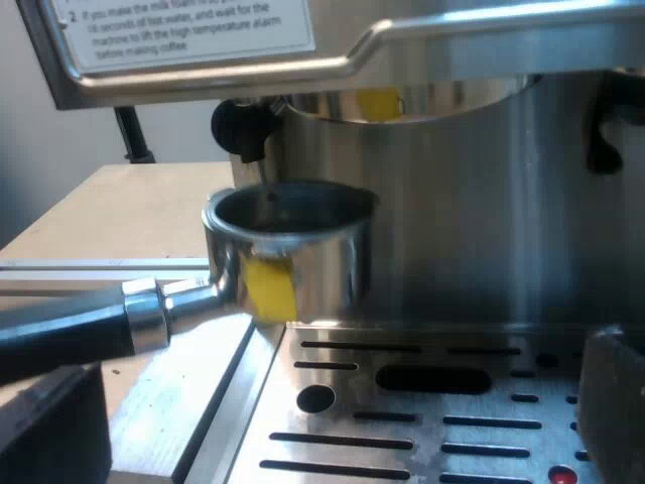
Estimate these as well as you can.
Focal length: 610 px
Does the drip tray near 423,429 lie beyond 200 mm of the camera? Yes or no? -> Yes
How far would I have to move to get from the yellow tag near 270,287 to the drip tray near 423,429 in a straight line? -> 116 mm
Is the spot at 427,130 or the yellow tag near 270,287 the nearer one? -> The yellow tag near 270,287
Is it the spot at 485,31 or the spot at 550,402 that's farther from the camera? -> The spot at 550,402
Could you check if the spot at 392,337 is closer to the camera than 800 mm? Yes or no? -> Yes
